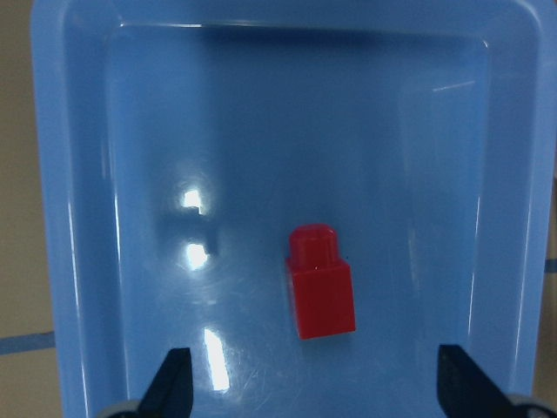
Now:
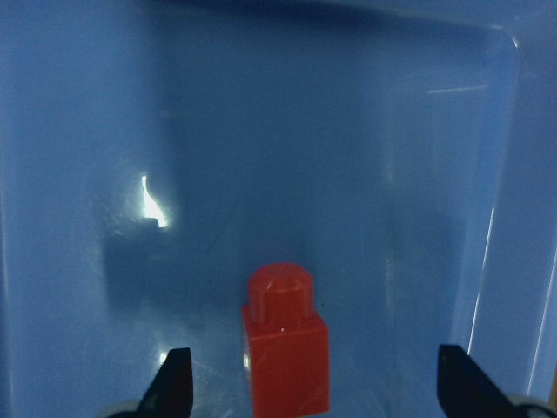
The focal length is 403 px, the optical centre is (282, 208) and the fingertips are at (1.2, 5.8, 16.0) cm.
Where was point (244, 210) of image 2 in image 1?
[282, 186]
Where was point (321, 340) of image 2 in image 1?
[345, 275]
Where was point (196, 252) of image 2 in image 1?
[248, 219]
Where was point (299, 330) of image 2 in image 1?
[328, 268]
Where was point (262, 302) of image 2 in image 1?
[298, 248]
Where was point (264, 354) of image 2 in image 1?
[302, 285]
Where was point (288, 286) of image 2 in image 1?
[317, 236]
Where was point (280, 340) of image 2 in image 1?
[314, 275]
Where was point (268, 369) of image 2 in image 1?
[306, 296]
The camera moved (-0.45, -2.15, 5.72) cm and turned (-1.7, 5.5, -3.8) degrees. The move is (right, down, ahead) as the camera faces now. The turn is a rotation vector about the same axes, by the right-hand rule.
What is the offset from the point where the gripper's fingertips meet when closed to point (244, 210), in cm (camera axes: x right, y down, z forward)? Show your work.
Match in image 1: (282, 186)
Lens distortion: small
With the camera's turn undone = (282, 186) rotated by (1.7, -5.5, 3.8) degrees = (245, 173)
Disparity in y = 173 - 210 = -37 px
Pixels from centre = 173 - 208 = -35 px
Depth = (focal length * move down - pixels from centre * move ahead) / disparity = (403 * (-2.15) - (-35) * 5.72) / (-37) = (-866.45 - (-200.2)) / (-37) = -666.25 / (-37) = 18.0 cm
Right of the camera = (x - centre x) * depth / focal length = (244 - 282) * 18.0 / 403 = -1.7 cm
Down from the camera = (y - centre y) * depth / focal length = (210 - 208) * 18.0 / 403 = 0.1 cm
From the fingertips = (right, down, depth) - fingertips = (-1.7, 0.1, 18.0) - (1.2, 5.8, 16.0) = (-2.9, -5.7, 2.0) cm
Would closing now pinch that exact spot? no
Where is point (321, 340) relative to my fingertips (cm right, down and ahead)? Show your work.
Match in image 1: (345, 275)
Lens distortion: small
With the camera's turn undone = (345, 275) rotated by (1.7, -5.5, 3.8) degrees = (302, 265)
Disparity in y = 265 - 340 = -75 px
Pixels from centre = 265 - 208 = 57 px
Depth = (focal length * move down - pixels from centre * move ahead) / disparity = (403 * (-2.15) - 57 * 5.72) / (-75) = (-866.45 - 326.04) / (-75) = -1192.49 / (-75) = 15.9 cm
Right of the camera = (x - centre x) * depth / focal length = (321 - 282) * 15.9 / 403 = 1.5 cm
Down from the camera = (y - centre y) * depth / focal length = (340 - 208) * 15.9 / 403 = 5.2 cm
From the fingertips = (right, down, depth) - fingertips = (1.5, 5.2, 15.9) - (1.2, 5.8, 16.0) = (0.3, -0.6, -0.1) cm
Would closing now pinch that exact spot? yes
